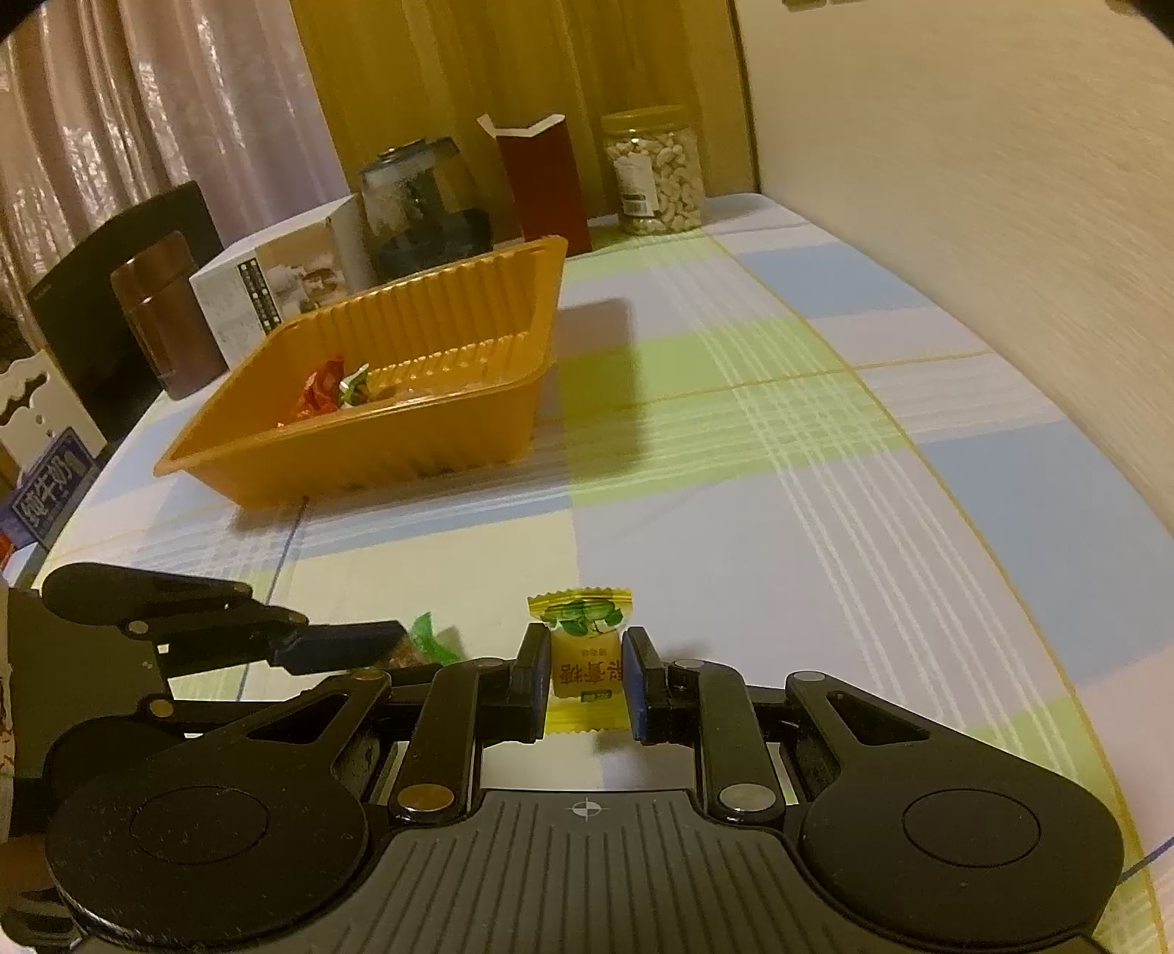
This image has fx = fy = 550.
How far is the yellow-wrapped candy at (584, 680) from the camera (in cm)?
14.9
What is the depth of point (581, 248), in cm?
52.6
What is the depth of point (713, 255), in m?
0.465
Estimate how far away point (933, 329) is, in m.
0.314
